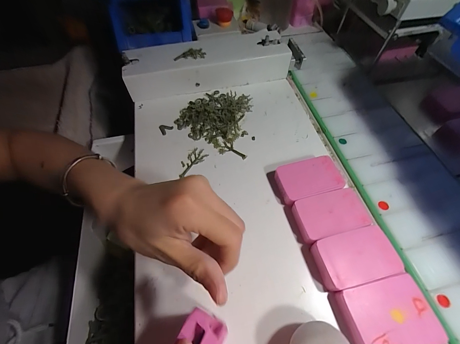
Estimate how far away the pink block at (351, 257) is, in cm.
22.0
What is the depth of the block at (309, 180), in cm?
26.7
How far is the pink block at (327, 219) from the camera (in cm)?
24.4
